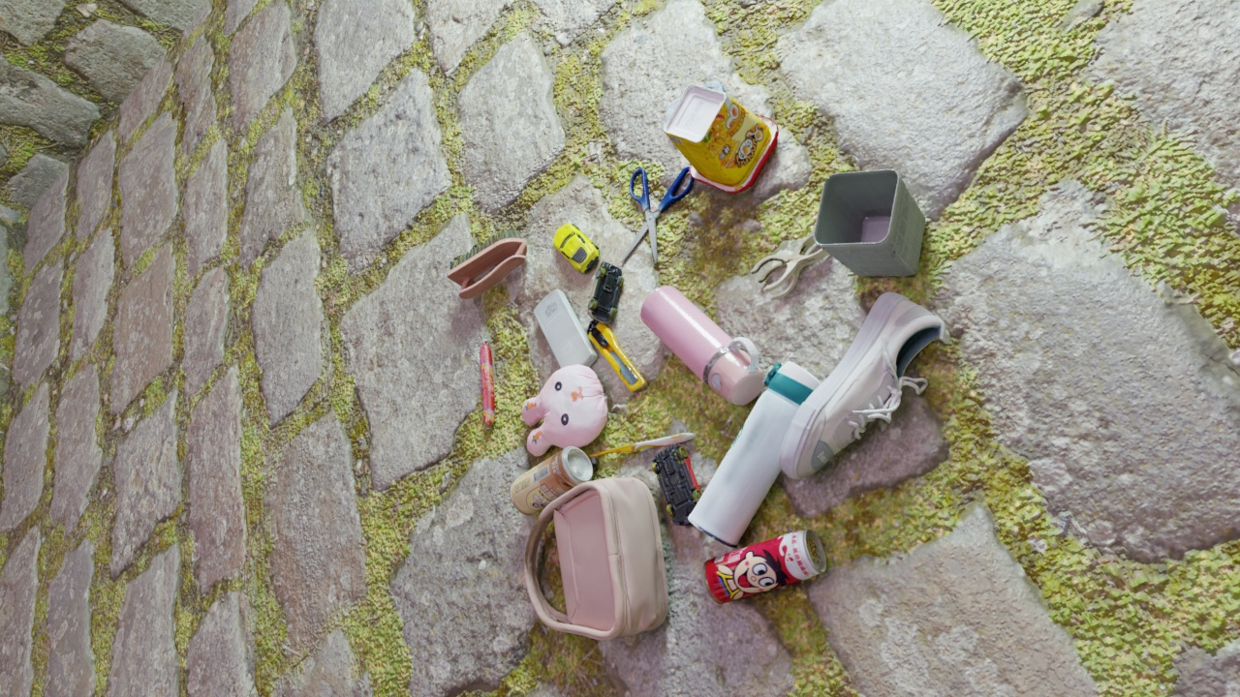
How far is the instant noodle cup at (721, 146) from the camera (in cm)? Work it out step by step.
Edges: (669, 111), (763, 167)
Real span parallel to the image plane: about 14.9 cm
Apparent span = sqrt((763 - 669)^2 + (167 - 111)^2) = 109 px
Focal length: about 890 px
Distance from the camera = focal length * real span / apparent span = 890 * 14.9 / 109 = 121.7 cm
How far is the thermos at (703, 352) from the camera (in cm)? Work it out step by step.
Edges: (644, 300), (763, 389)
Real span parallel to the image plane: about 19.0 cm
Apparent span = sqrt((763 - 644)^2 + (389 - 300)^2) = 149 px
Distance from the camera = focal length * real span / apparent span = 890 * 19.0 / 149 = 113.5 cm
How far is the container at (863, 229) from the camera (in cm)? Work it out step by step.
Edges: (816, 223), (925, 223)
Real span parallel to the image plane: about 12.5 cm
Apparent span = 925 - 816 = 109 px
Distance from the camera = focal length * real span / apparent span = 890 * 12.5 / 109 = 102.1 cm
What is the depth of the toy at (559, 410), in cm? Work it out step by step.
Edges: (564, 366), (563, 447)
Real span parallel to the image plane: about 11.6 cm
Apparent span = sqrt((564 - 563)^2 + (447 - 366)^2) = 81 px
Distance from the camera = focal length * real span / apparent span = 890 * 11.6 / 81 = 127.5 cm
